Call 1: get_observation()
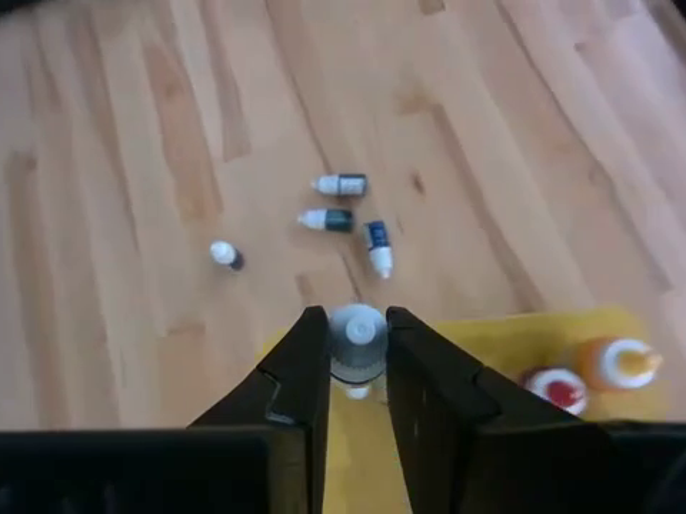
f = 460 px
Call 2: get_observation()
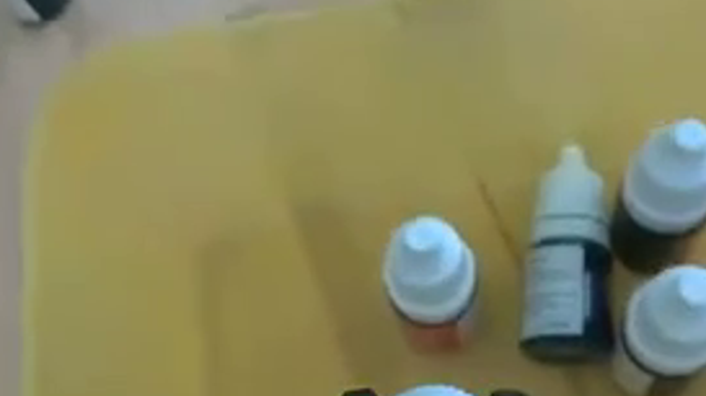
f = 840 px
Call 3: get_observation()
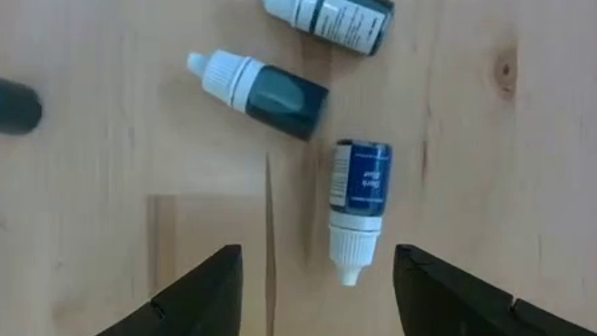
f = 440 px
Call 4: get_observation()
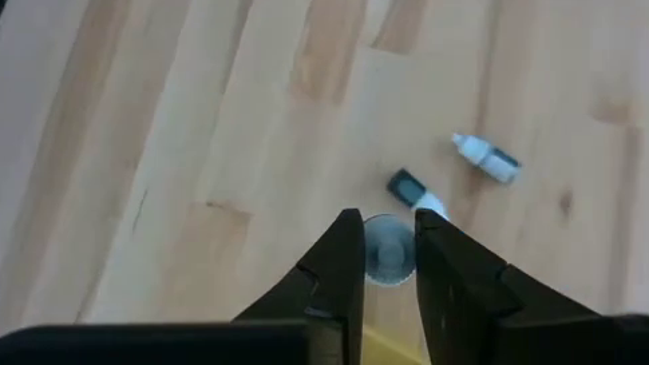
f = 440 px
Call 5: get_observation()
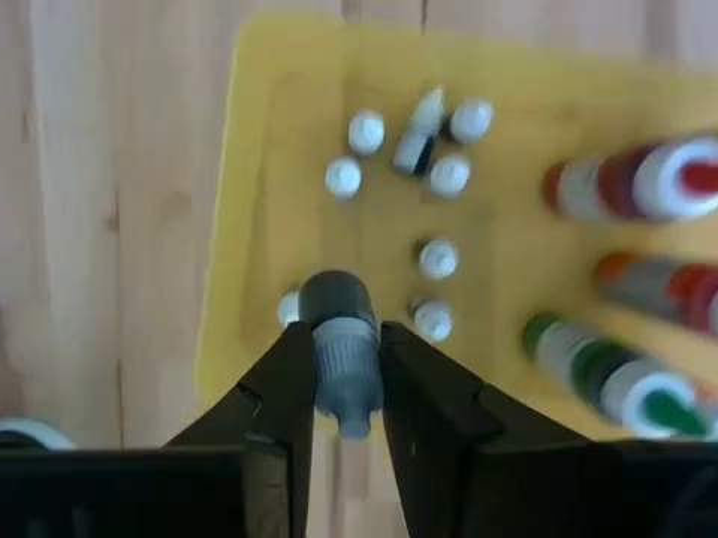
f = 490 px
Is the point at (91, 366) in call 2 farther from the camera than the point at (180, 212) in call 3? Yes
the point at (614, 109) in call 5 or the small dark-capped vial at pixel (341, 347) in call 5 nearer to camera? small dark-capped vial at pixel (341, 347) in call 5
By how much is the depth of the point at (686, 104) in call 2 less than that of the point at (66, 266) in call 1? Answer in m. 0.220
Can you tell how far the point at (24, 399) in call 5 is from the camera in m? 0.282
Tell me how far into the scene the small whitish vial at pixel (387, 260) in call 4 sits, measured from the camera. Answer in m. 0.107
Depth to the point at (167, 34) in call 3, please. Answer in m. 0.158
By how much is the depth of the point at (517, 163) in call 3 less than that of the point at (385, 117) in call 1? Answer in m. 0.277
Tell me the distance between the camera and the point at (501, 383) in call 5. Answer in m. 0.300
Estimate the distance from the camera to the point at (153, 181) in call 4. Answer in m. 0.320
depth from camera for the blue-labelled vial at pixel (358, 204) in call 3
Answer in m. 0.138
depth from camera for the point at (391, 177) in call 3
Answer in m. 0.156
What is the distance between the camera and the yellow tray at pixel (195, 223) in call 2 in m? 0.214
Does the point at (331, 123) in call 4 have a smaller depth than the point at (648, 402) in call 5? No
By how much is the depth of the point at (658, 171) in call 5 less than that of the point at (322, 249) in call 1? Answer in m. 0.212
